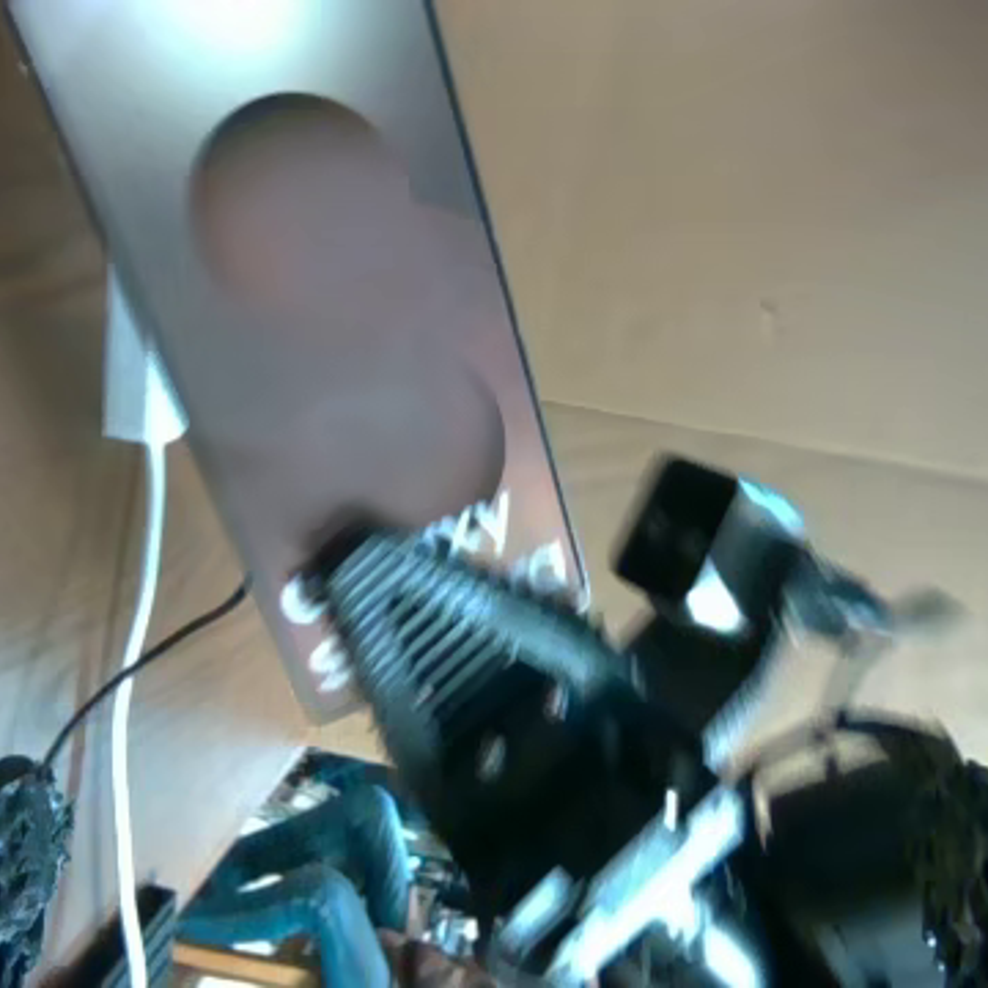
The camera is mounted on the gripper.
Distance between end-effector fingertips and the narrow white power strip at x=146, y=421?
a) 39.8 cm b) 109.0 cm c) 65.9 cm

a

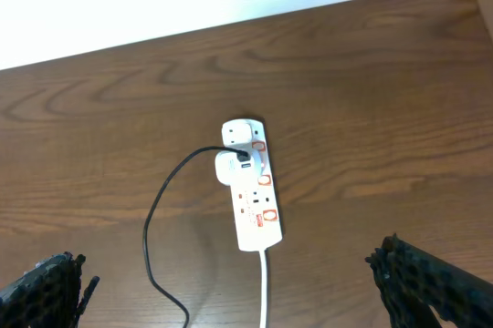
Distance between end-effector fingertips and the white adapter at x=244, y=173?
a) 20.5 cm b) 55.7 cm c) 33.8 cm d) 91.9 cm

c

